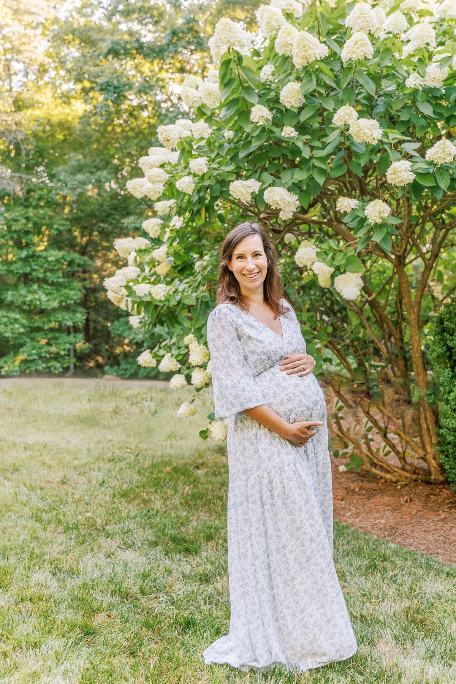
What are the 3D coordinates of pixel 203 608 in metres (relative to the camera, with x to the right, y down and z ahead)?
(-0.13, 1.39, 2.79)

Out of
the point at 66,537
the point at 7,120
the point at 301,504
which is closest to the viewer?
the point at 301,504

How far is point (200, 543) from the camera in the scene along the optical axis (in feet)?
11.8

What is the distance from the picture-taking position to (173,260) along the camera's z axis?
4039mm

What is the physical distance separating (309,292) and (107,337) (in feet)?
37.2

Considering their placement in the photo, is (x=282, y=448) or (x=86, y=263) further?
(x=86, y=263)

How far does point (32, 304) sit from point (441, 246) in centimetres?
1026

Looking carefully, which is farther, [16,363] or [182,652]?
[16,363]

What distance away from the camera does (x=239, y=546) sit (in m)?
2.31

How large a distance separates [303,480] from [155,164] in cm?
244

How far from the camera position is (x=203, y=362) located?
3.76 metres

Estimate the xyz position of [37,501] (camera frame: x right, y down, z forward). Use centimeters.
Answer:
(-156, 130, 437)

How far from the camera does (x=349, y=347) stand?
4.82m

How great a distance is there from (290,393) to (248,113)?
5.82 feet

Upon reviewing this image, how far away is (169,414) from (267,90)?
6022 mm

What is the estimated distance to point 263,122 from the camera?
9.99 ft

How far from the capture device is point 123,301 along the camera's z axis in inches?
163

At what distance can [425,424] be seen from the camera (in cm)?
419

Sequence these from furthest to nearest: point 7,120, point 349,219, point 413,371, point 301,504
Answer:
point 7,120 → point 413,371 → point 349,219 → point 301,504

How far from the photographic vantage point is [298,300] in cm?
416

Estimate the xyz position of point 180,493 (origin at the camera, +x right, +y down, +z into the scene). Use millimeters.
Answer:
(-417, 1321, 4684)

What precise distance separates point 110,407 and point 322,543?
6.98 metres

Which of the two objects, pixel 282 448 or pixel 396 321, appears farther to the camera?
pixel 396 321
